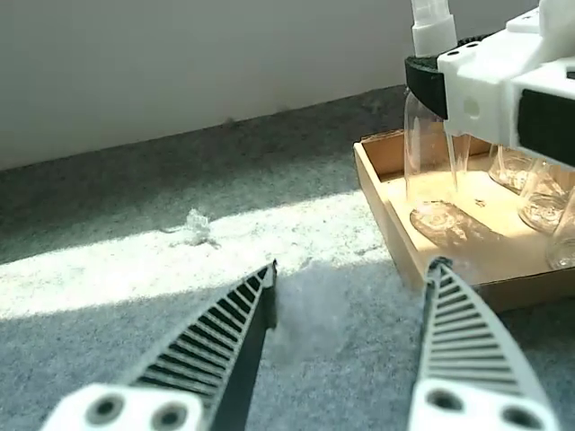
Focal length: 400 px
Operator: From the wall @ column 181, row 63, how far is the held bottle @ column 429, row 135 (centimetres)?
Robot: 27.1 cm
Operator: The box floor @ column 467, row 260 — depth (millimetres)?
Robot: 281 mm
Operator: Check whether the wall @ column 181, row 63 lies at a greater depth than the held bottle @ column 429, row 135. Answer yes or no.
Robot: yes
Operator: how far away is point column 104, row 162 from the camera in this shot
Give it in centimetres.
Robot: 44.4 cm
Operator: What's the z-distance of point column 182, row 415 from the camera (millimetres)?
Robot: 76 mm
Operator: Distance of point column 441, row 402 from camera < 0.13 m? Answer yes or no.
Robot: yes
